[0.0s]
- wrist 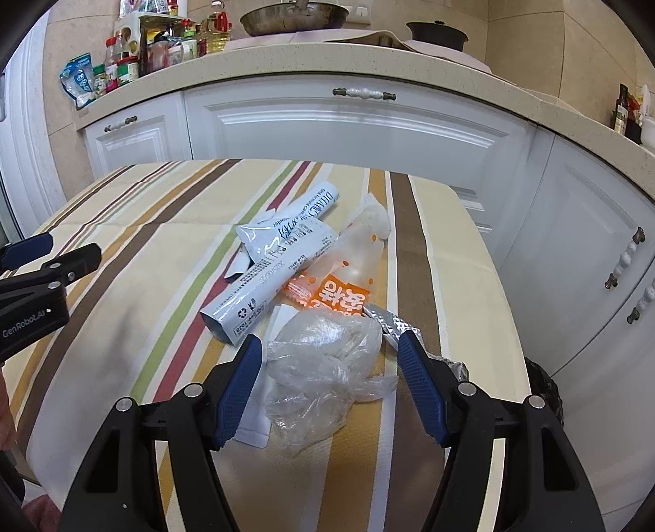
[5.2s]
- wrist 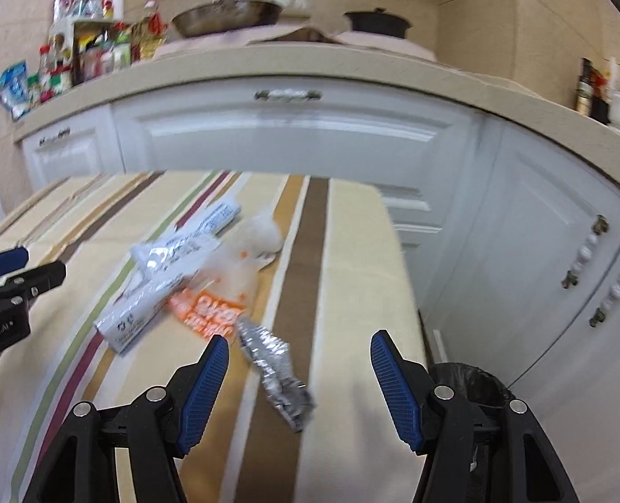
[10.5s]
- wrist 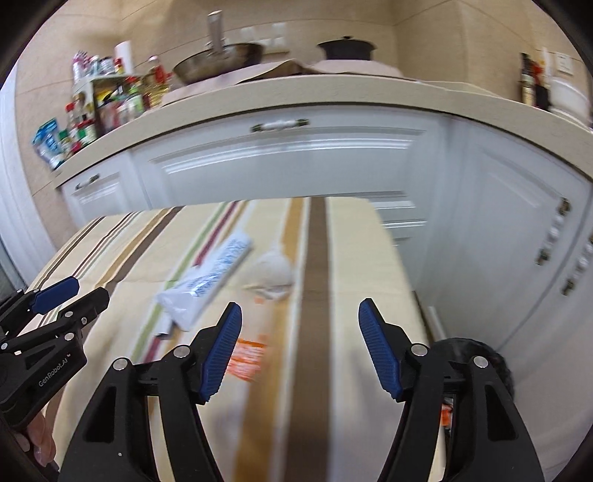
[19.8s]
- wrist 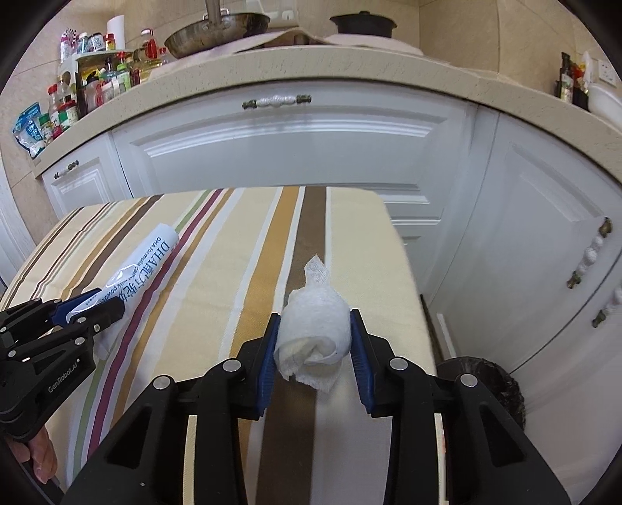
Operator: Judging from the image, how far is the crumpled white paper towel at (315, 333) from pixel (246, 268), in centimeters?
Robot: about 13.8cm
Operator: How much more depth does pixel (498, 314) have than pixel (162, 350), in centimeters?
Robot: about 22.8cm
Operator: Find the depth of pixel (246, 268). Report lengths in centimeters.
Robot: about 21.2cm
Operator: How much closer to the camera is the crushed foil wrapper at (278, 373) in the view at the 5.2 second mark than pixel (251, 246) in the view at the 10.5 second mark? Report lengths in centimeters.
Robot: 14.5cm
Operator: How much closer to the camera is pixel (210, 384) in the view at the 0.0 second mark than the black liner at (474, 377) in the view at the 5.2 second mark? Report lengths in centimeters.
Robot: 31.0cm
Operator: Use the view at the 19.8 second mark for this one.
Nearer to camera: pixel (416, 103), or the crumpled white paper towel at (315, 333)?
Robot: the crumpled white paper towel at (315, 333)
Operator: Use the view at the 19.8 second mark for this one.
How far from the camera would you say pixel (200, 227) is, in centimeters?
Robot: about 26.7cm
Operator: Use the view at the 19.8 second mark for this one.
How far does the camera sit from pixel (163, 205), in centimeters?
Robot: about 31.9cm
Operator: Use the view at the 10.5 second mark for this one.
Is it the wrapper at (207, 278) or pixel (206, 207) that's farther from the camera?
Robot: pixel (206, 207)
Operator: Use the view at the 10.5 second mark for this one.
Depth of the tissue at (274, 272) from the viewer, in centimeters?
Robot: about 20.1cm
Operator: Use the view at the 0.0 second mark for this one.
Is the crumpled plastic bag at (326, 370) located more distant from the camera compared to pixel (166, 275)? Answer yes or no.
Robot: no
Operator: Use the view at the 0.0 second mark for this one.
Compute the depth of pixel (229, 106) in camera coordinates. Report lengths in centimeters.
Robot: about 43.8cm
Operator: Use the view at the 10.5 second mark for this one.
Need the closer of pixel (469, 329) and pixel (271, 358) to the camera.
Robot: pixel (271, 358)
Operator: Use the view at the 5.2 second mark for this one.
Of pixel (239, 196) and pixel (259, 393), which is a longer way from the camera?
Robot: pixel (239, 196)
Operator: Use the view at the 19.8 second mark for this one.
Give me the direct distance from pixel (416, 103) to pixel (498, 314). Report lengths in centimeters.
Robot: about 45.2cm
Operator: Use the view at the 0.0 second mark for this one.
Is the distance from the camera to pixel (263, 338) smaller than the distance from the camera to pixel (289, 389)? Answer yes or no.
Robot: no
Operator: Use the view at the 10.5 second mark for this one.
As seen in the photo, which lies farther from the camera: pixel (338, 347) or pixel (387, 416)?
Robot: pixel (338, 347)
